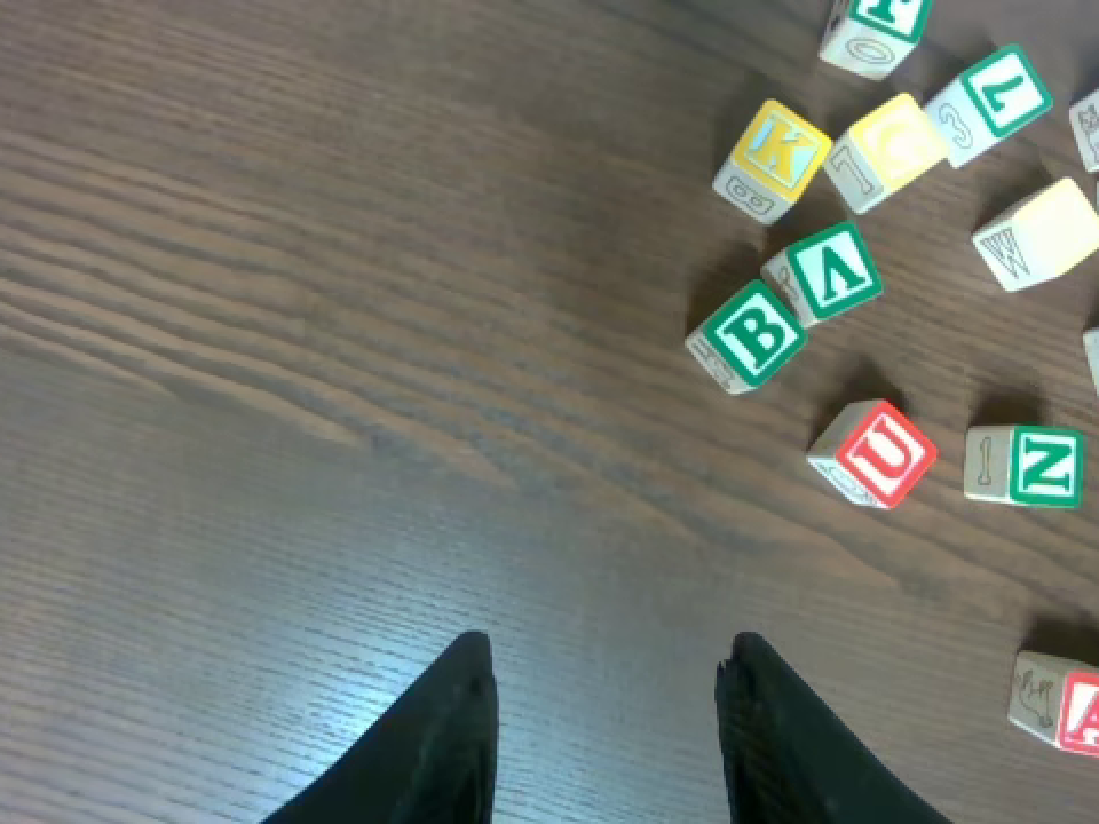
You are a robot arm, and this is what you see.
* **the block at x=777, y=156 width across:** 3.0 cm
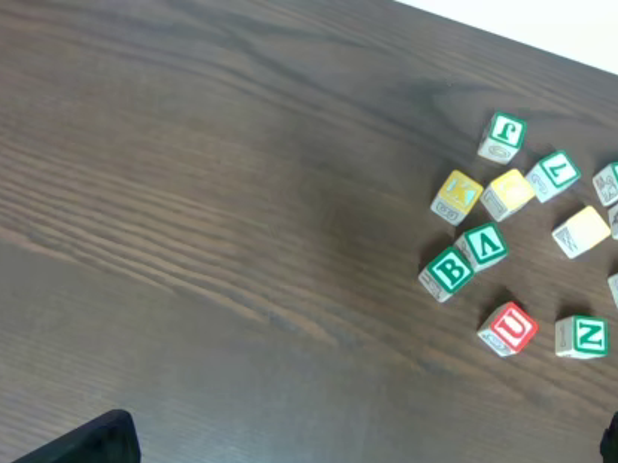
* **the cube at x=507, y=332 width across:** 4.0 cm
